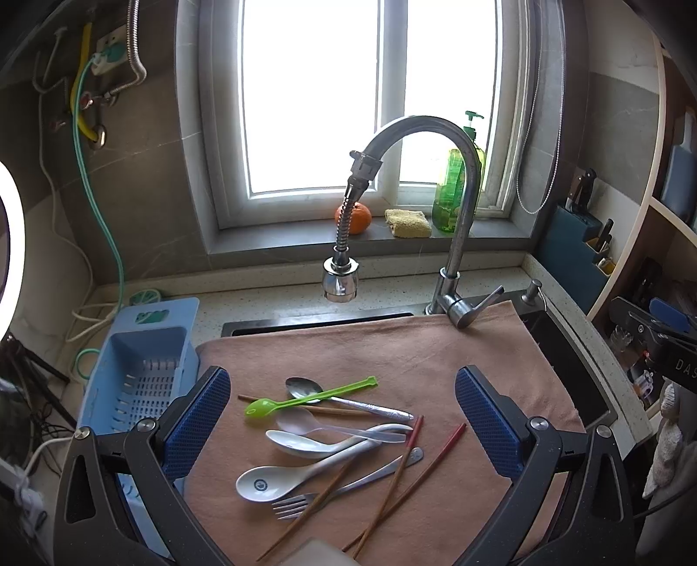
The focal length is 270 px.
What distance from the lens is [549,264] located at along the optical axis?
1.849 ft

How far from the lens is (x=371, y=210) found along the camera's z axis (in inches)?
24.23

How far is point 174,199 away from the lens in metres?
0.404

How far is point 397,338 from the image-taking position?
400 mm

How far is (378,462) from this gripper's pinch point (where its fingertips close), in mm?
209

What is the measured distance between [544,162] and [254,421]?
0.811 m

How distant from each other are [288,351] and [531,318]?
52.2 cm

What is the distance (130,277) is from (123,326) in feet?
0.698

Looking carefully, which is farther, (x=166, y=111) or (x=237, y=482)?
(x=166, y=111)

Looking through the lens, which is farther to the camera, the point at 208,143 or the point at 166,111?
the point at 208,143

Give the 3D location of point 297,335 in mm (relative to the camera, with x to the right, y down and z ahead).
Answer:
(-70, 70, 399)

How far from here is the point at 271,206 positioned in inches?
22.40

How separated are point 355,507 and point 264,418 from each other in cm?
15.5

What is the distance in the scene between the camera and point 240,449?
10.26 inches

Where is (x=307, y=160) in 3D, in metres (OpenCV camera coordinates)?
(-0.082, -0.293, 0.553)

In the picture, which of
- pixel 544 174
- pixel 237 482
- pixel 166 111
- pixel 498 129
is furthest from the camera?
pixel 498 129

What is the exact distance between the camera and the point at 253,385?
1.089 feet

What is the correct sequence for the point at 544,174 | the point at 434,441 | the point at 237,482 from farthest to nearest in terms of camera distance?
the point at 544,174, the point at 434,441, the point at 237,482

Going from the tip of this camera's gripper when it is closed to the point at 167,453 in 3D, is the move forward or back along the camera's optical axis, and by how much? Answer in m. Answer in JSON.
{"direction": "back", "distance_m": 0.073}

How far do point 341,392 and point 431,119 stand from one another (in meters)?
0.348

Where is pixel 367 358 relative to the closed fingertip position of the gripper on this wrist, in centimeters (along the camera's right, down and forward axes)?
(3.3, 6.3, 24.2)

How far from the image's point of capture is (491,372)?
33.9 cm

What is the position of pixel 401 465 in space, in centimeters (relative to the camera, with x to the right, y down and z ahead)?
(6.5, 19.8, 25.0)

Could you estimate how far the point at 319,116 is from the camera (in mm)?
490

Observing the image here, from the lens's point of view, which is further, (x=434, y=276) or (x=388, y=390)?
(x=434, y=276)

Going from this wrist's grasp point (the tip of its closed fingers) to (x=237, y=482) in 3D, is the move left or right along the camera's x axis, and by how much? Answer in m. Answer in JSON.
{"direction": "left", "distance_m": 0.109}

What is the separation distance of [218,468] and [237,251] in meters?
0.396
